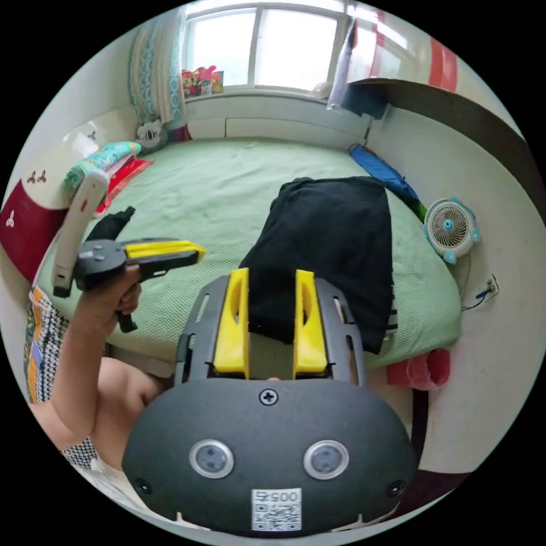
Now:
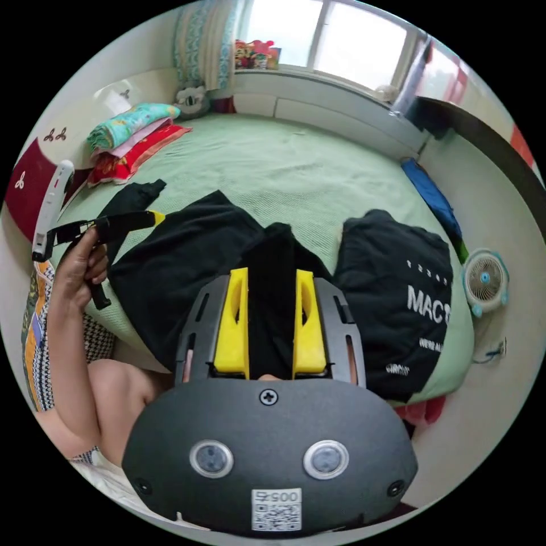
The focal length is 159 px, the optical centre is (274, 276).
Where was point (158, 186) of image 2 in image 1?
[129, 212]
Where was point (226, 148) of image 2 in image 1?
[182, 172]
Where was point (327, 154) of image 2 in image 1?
[271, 159]
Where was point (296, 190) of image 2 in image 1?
[240, 192]
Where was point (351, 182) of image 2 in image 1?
[292, 176]
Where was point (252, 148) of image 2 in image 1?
[204, 167]
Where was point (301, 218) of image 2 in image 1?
[242, 212]
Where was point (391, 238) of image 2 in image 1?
[306, 200]
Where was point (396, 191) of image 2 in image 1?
[340, 175]
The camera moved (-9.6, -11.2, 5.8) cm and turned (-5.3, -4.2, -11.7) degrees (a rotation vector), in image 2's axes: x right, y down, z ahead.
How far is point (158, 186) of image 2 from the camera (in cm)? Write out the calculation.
In image 1: (129, 212)
Lens distortion: too large to triangulate
Depth by eye ≈ 41.3 cm
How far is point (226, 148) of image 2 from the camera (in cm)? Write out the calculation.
In image 1: (182, 172)
Lens distortion: too large to triangulate
Depth by eye ≈ 60.7 cm
